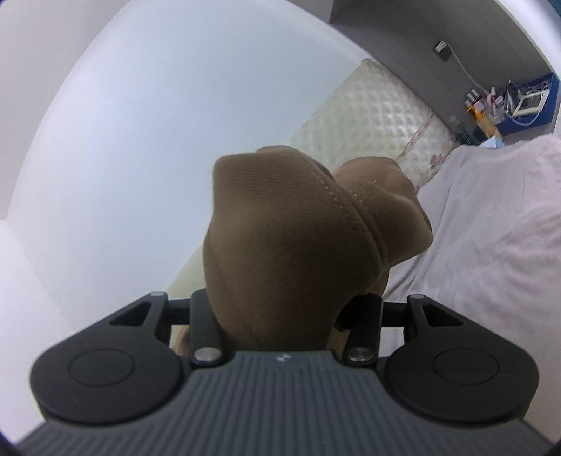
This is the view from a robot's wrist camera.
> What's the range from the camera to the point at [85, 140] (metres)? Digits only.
1.010
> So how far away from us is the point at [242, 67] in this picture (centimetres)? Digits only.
99.5
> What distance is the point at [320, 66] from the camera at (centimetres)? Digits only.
98.9
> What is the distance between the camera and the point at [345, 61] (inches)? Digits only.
38.7
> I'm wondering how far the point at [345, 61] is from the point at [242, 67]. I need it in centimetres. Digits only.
45.7
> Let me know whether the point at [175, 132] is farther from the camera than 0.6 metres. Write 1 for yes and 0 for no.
1
